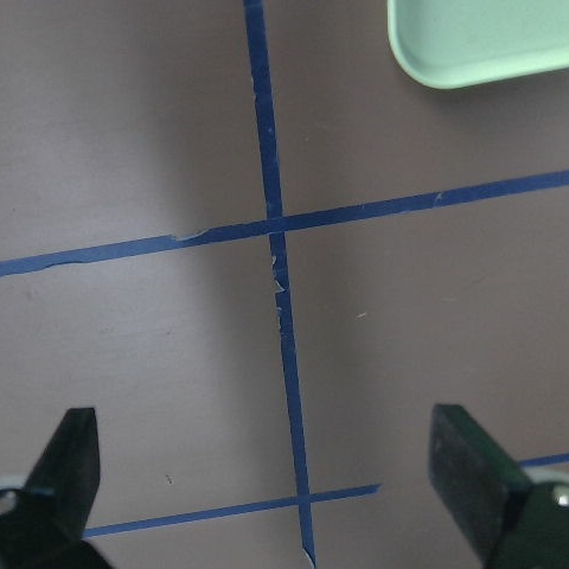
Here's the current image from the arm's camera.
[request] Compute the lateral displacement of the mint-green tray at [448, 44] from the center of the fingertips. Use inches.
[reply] That's 4.2 in to the right.
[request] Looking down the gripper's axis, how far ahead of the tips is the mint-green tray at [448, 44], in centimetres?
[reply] About 17.3 cm.
